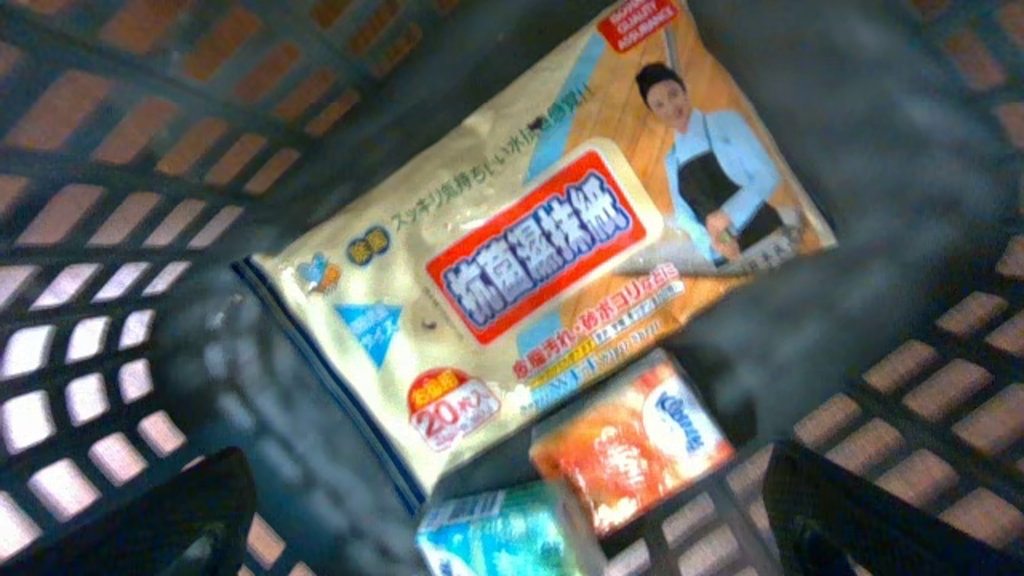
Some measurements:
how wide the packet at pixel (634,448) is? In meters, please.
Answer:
I'd estimate 0.067m.
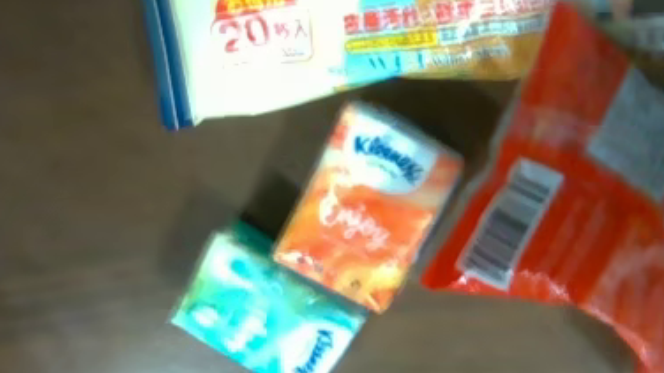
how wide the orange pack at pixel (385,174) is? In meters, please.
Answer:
I'd estimate 0.051m.
